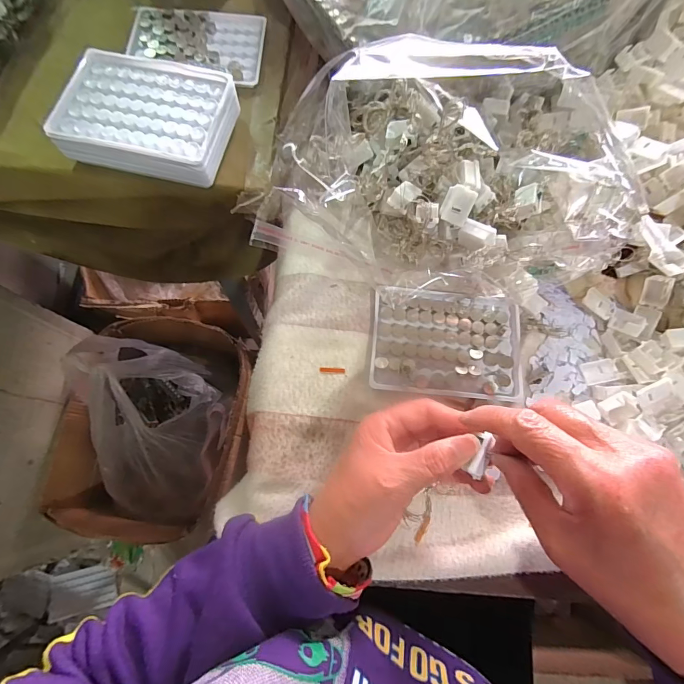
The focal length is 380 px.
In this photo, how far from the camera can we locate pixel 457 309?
0.333m

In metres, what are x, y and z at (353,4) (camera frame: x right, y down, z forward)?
(0.011, -0.305, 0.343)

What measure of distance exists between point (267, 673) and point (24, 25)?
0.584m

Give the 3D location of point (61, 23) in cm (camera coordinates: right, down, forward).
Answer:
(-28.6, -32.5, 38.7)

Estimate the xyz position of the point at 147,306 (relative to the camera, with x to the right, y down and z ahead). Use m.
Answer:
(-0.433, -0.080, 0.846)

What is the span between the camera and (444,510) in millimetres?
299

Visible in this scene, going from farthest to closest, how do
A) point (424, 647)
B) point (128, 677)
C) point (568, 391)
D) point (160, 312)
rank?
point (160, 312), point (568, 391), point (424, 647), point (128, 677)

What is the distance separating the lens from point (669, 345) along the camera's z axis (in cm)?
32.0

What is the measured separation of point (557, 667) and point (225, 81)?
3.094ft

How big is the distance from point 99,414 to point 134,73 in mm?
459

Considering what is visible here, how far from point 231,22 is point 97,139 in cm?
19.9

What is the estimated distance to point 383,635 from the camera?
0.259 m

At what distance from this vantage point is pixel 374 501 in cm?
22.5

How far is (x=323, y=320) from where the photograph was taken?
1.106 ft

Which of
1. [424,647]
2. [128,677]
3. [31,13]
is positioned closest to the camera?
[128,677]

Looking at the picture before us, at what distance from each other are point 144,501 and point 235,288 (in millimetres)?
463

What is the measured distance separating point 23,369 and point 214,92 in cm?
59.9

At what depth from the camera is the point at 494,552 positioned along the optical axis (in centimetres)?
28.2

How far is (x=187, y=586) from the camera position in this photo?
0.249 m

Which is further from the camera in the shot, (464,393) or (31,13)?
(31,13)

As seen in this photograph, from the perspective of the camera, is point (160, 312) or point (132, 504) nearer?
point (132, 504)

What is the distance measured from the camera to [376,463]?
0.234 meters

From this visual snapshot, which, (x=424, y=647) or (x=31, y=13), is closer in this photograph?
(x=424, y=647)
